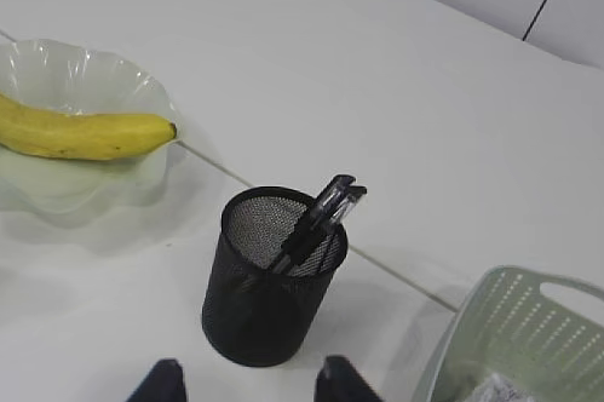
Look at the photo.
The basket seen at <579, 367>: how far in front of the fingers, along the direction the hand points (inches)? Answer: 9.8
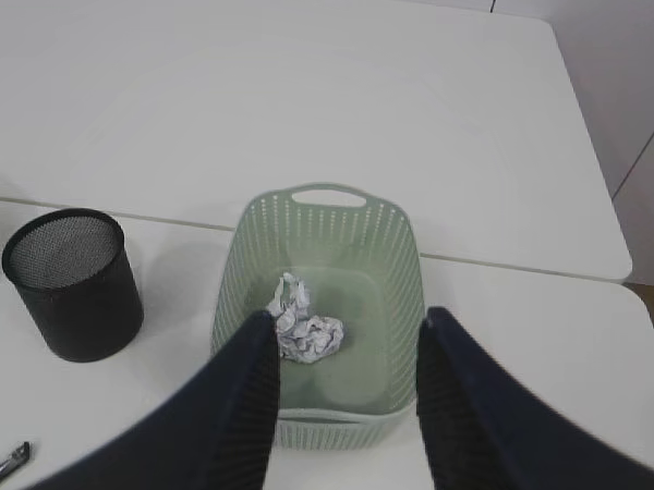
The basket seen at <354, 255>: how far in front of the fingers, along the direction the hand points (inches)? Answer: 14.3
